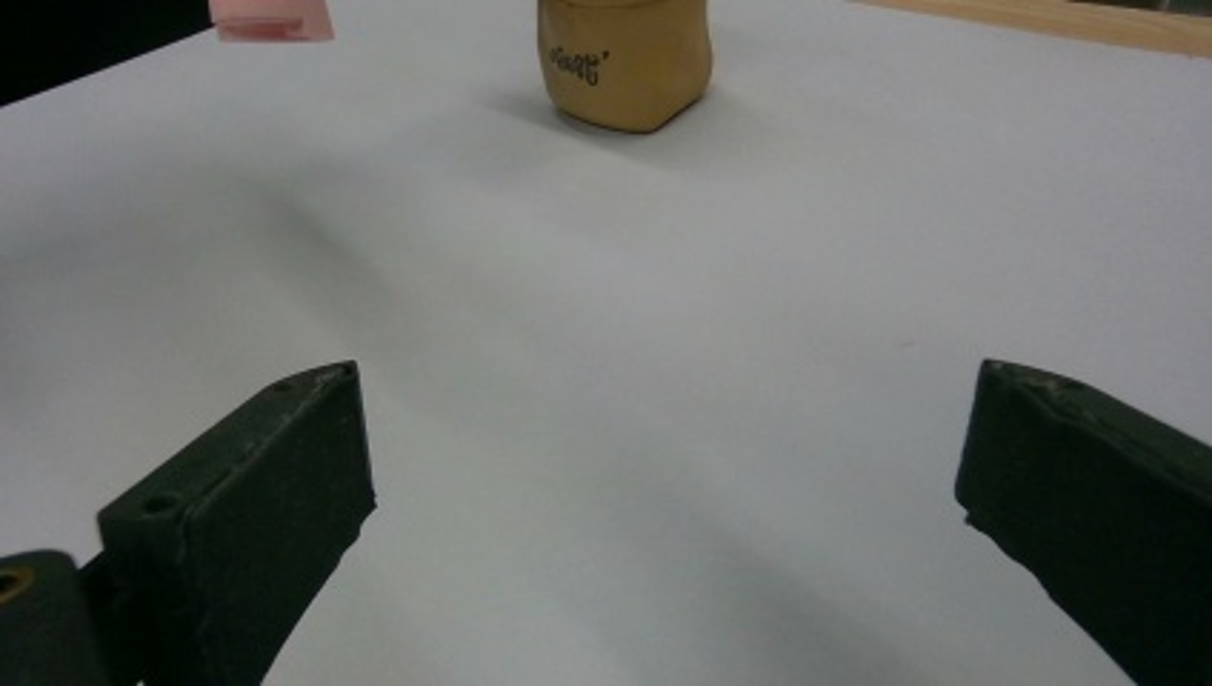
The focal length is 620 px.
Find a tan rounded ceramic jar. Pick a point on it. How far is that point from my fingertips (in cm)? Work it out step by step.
Where the fingertips would meet: at (653, 390), depth ≈ 11.2 cm
Tan rounded ceramic jar: at (624, 50), depth ≈ 26.1 cm
Forward = object depth - fingertip depth = 26.1 - 11.2 = 14.9 cm
Right of the fingertips ≈ 0.0 cm
Down from the fingertips ≈ -13.3 cm
Straight-line distance = √(forward² + right² + down²) = √(14.9² + 0.0² + (-13.3)²) = 20.0 cm
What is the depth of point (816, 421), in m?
0.172
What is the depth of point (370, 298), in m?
0.240
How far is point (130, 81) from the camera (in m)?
0.450
